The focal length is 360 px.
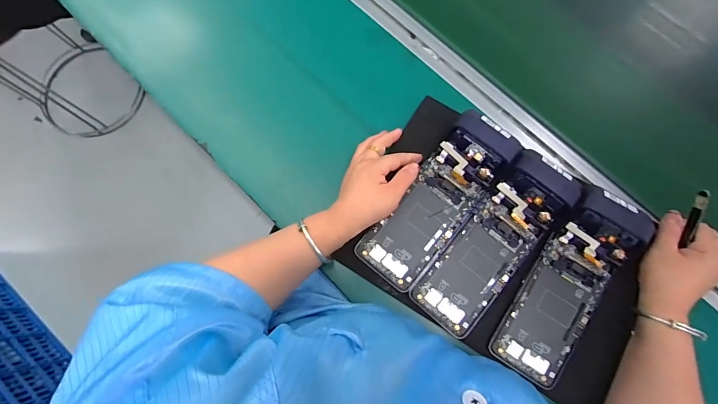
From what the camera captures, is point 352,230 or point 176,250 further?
point 176,250

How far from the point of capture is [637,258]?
0.400m

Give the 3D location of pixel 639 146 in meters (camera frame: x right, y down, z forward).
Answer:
(0.559, -0.111, 0.724)

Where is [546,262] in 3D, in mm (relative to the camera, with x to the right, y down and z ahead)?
(219, 71, 424)

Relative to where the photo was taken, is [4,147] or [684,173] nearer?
[684,173]

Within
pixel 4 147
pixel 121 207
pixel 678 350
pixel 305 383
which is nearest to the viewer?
pixel 305 383

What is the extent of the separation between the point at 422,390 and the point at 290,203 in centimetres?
28.2

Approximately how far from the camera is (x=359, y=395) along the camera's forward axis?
238mm

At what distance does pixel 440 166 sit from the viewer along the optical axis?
45.2 centimetres

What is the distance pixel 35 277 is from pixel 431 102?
1875 mm

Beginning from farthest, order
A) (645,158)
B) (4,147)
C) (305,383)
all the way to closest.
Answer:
(4,147) → (645,158) → (305,383)

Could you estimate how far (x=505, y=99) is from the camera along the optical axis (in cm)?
49.3

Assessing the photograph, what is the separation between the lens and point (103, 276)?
3.707ft

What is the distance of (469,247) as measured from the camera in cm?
43.1

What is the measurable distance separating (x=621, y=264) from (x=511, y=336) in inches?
5.73

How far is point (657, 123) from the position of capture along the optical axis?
646 mm

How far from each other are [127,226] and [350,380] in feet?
3.740

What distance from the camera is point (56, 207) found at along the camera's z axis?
1.541 meters

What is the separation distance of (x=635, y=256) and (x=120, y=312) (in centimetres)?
49.9

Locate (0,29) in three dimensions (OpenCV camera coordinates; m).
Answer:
(-0.832, -0.400, 0.845)

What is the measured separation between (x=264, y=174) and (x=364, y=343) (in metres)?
0.280

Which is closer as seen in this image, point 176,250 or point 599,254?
point 599,254

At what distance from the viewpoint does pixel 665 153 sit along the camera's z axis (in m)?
0.671
